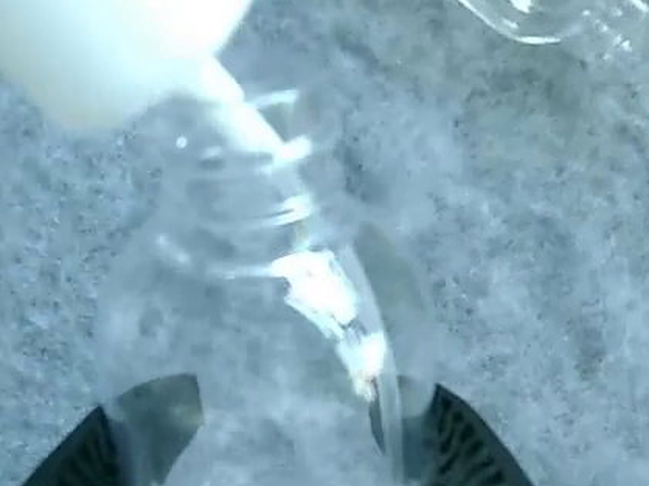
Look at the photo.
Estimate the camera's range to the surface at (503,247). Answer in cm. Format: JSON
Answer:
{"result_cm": 18.7}
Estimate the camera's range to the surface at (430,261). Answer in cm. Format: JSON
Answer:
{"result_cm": 18.3}
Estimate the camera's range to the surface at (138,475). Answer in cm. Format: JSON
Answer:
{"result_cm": 10.3}
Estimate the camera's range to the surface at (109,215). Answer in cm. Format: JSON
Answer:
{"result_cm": 17.2}
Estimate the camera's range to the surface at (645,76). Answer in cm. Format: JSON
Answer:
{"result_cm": 20.0}
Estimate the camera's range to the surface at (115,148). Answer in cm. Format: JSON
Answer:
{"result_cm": 17.4}
